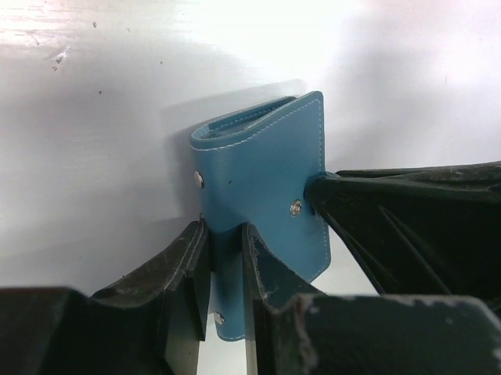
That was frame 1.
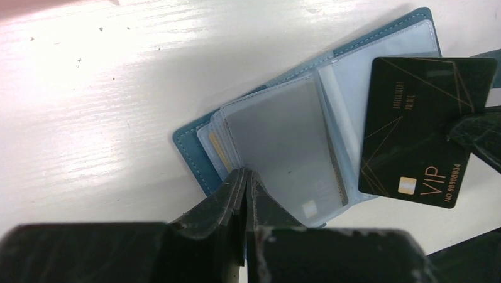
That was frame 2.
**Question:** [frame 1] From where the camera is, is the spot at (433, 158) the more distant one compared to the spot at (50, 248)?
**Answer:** Yep.

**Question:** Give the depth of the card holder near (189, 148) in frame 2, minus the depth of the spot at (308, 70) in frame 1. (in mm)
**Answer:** -25 mm.

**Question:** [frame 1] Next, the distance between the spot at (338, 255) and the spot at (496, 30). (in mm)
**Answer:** 220 mm.

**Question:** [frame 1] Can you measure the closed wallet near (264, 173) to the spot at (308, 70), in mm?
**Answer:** 66 mm.

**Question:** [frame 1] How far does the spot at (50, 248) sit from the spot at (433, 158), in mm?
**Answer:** 265 mm.

